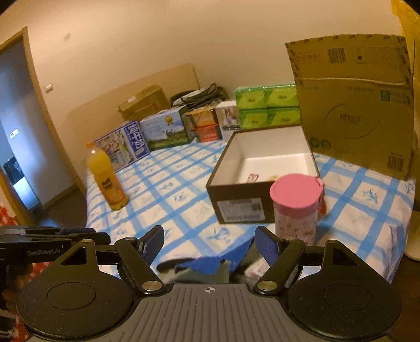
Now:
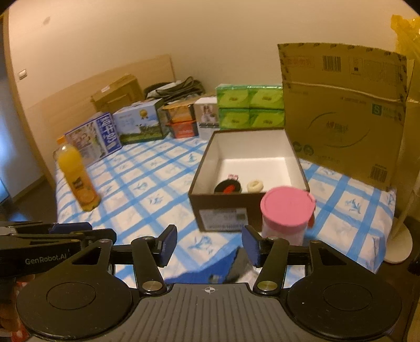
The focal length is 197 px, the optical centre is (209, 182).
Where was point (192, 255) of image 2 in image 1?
[211, 245]
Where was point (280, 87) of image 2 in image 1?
[293, 85]
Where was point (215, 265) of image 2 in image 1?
[230, 253]
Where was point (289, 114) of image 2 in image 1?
[304, 110]
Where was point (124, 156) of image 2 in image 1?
[152, 160]
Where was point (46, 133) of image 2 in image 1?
[76, 143]
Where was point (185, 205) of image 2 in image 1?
[207, 201]
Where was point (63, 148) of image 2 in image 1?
[93, 151]
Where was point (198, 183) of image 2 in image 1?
[218, 178]
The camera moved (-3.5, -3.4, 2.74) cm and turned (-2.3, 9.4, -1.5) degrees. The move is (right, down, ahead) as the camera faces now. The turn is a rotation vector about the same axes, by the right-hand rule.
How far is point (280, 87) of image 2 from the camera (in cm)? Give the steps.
Same point in image 1: (293, 85)
Lens distortion: too large to triangulate
Depth: about 59.0 cm
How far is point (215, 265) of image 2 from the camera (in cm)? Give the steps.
Same point in image 1: (230, 253)
Lens distortion: too large to triangulate
Depth: about 36.0 cm
